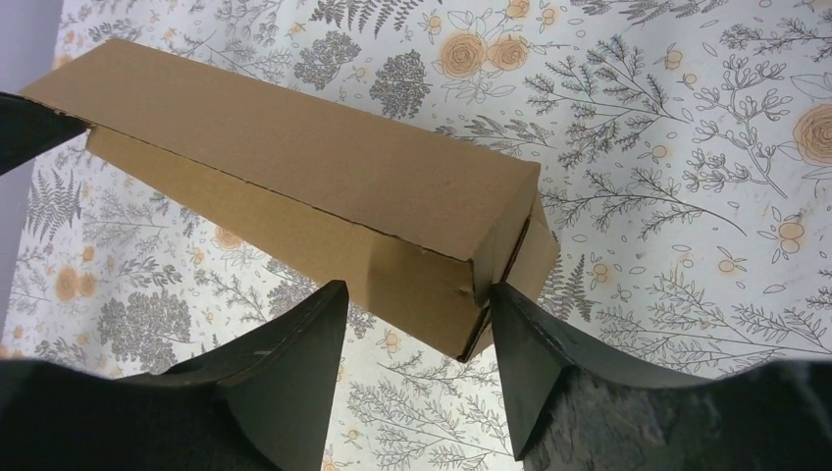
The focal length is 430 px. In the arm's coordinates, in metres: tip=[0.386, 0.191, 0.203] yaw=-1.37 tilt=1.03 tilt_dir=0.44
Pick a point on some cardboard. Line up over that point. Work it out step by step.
Cardboard: at (383, 205)
Spot straight below the gripper: (424, 292)
Error right in the picture ≈ -0.010 m
Error up in the picture ≈ 0.031 m
Picture right, in the arm's axes = (cos(yaw), sin(yaw)) = (cos(-1.37), sin(-1.37)) = (0.199, -0.980)
Picture up, in the arm's axes = (-sin(yaw), cos(yaw)) = (0.980, 0.199)
Move = error right × picture right + error up × picture up = -0.010 × (0.199, -0.980) + 0.031 × (0.980, 0.199) = (0.028, 0.016) m
Goal = tip + move = (0.386, 0.191) + (0.028, 0.016) = (0.414, 0.207) m
Distance to move = √(0.028² + 0.016²) = 0.032 m
Already lined up (within 0.02 m)? 0.032 ≥ 0.02, so no
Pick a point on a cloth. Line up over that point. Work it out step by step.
Cloth: at (659, 97)
Spot straight below the gripper: (424, 292)
Error right in the picture ≈ 0.108 m
Error up in the picture ≈ 0.136 m
Picture right, in the arm's axes = (cos(yaw), sin(yaw)) = (cos(-1.37), sin(-1.37)) = (0.199, -0.980)
Picture up, in the arm's axes = (-sin(yaw), cos(yaw)) = (0.980, 0.199)
Move = error right × picture right + error up × picture up = 0.108 × (0.199, -0.980) + 0.136 × (0.980, 0.199) = (0.155, -0.079) m
Goal = tip + move = (0.386, 0.191) + (0.155, -0.079) = (0.541, 0.112) m
Distance to move = √(0.155² + (-0.079)²) = 0.174 m
Already lined up (within 0.02 m)? 0.174 ≥ 0.02, so no
